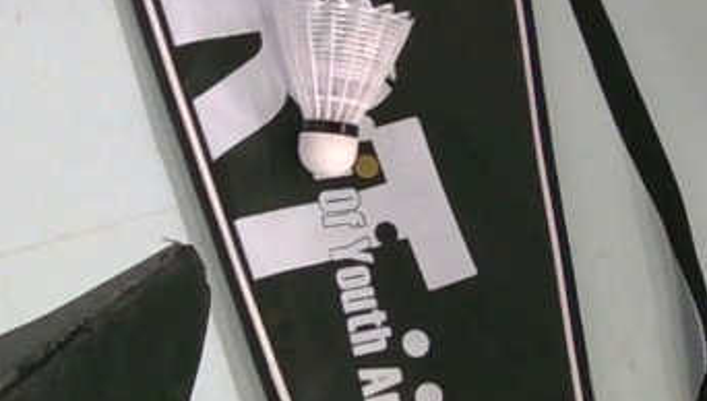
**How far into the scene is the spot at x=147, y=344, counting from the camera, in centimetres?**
roughly 12.8 centimetres

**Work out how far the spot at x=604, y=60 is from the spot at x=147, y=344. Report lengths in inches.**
roughly 16.0 inches

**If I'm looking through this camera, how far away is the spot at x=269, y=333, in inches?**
roughly 15.3 inches

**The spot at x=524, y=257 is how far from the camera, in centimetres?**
roughly 42.4 centimetres

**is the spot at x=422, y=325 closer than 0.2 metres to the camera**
no

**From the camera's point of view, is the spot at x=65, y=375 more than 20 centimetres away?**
no

